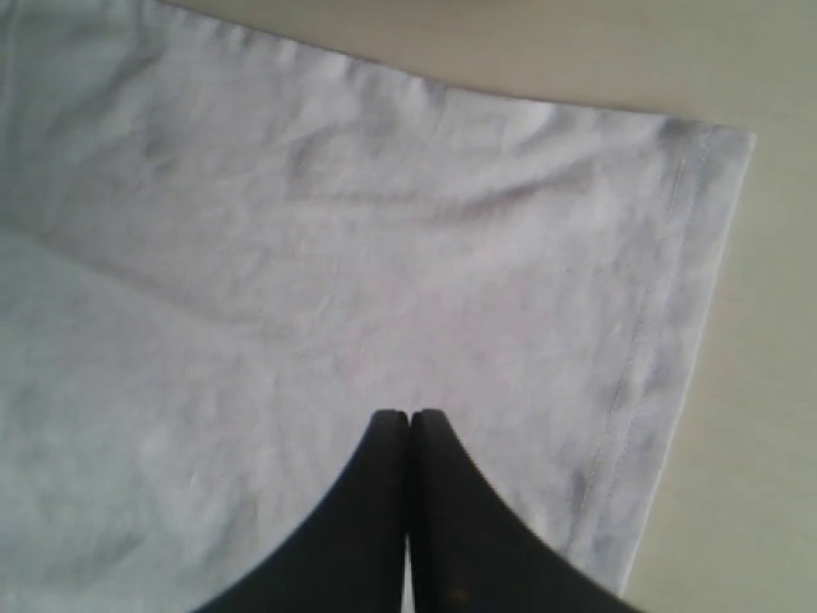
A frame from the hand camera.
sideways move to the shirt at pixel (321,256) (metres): left 0.029
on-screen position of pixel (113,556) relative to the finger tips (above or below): below
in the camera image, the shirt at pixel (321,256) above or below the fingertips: above
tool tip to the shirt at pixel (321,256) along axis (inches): 4.6
